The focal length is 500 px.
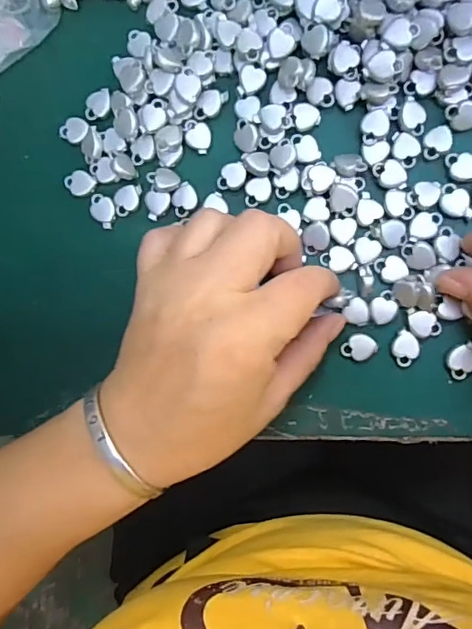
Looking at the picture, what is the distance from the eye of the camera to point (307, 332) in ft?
0.748

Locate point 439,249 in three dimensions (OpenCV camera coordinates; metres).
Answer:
(0.097, -0.031, 0.238)

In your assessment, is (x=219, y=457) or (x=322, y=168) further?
(x=322, y=168)

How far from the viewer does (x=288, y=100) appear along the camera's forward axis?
0.249m

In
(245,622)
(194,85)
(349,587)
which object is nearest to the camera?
(245,622)

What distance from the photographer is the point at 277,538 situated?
288 mm

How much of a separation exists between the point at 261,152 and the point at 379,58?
6.8 centimetres

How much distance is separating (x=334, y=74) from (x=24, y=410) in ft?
0.788

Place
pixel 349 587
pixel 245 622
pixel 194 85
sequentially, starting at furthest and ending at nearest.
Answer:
pixel 194 85 > pixel 349 587 > pixel 245 622

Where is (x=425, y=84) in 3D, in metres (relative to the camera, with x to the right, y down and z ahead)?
(0.090, -0.109, 0.238)

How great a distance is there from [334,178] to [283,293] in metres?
0.074

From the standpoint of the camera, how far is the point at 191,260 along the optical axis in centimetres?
20.6

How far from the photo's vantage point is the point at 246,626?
199 mm

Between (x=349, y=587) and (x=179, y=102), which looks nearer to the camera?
(x=349, y=587)

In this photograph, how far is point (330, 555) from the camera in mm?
266

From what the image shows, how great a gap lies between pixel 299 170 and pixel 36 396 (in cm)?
19.0

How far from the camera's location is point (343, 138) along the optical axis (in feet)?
0.810

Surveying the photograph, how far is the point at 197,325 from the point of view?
0.192 meters

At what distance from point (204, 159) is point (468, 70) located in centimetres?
13.1

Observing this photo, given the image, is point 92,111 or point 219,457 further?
point 92,111

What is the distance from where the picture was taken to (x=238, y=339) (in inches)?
7.47

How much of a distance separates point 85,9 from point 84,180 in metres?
0.090

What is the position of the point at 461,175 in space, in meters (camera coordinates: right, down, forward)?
(0.107, -0.066, 0.238)
